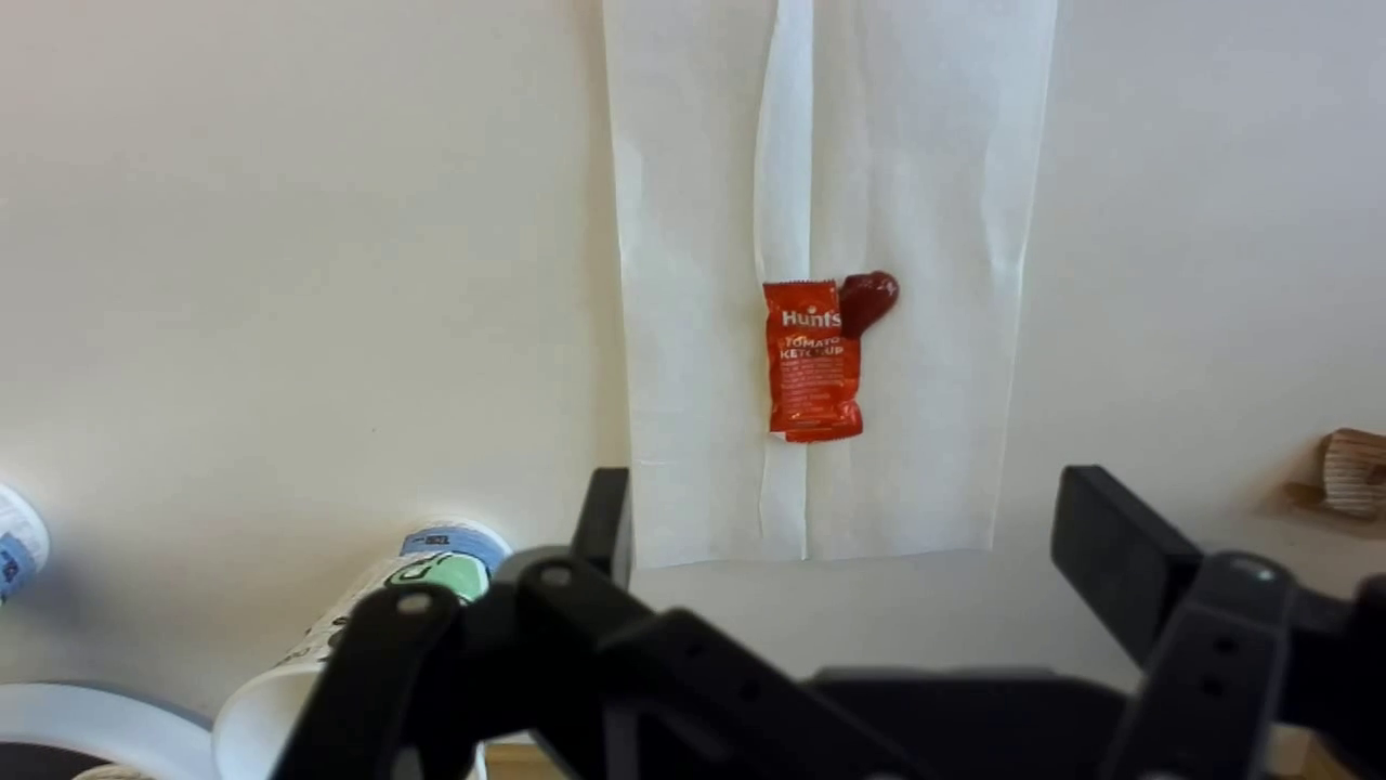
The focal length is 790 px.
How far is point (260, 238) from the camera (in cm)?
30.9
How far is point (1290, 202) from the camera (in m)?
0.292
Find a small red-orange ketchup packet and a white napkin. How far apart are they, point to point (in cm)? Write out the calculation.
Small red-orange ketchup packet: at (815, 359), depth ≈ 31.8 cm
White napkin: at (825, 142), depth ≈ 28.9 cm
Offset across the image ≈ 7.7 cm
Depth offset = 31.8 - 28.9 = 2.9 cm
Straight-line distance = √(offset across the image² + depth offset²) = √(7.7² + 2.9²) = 8.2 cm
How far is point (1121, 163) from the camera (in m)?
0.289
